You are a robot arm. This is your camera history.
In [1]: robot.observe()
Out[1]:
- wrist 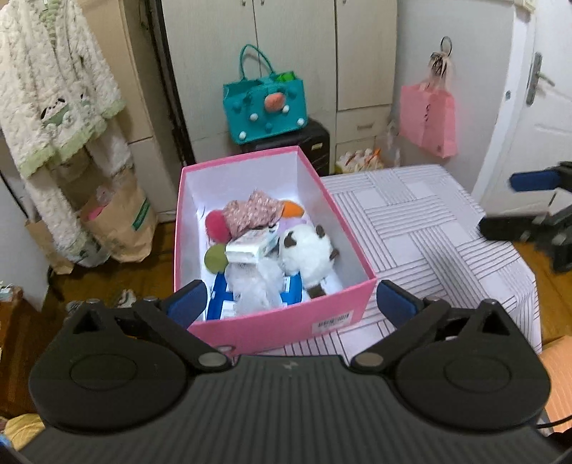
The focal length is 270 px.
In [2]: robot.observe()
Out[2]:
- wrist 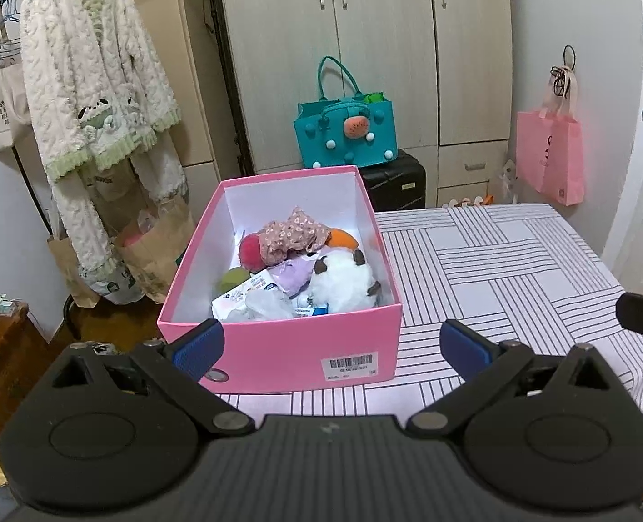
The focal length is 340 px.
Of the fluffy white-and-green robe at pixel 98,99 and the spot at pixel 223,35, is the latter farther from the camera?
yep
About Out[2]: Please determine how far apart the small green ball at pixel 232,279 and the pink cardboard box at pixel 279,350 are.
~16.7cm
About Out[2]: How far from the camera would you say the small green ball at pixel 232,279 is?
~41.5cm
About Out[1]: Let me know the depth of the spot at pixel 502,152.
~76.8cm
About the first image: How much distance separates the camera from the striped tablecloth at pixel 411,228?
~44.5cm
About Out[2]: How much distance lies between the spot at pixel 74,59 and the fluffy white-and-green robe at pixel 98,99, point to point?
~14.6cm
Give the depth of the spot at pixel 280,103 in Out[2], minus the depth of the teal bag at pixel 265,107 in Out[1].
17.8cm
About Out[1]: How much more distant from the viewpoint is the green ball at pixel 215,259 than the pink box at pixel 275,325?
~12.0cm
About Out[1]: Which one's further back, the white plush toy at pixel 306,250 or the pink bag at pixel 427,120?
the pink bag
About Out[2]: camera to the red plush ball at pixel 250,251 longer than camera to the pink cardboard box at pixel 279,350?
yep
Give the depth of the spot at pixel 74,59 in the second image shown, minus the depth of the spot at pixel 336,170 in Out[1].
-83.7cm
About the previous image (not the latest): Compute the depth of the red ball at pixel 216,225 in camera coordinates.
~42.3cm
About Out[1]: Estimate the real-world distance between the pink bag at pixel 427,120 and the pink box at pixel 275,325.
~107.9cm
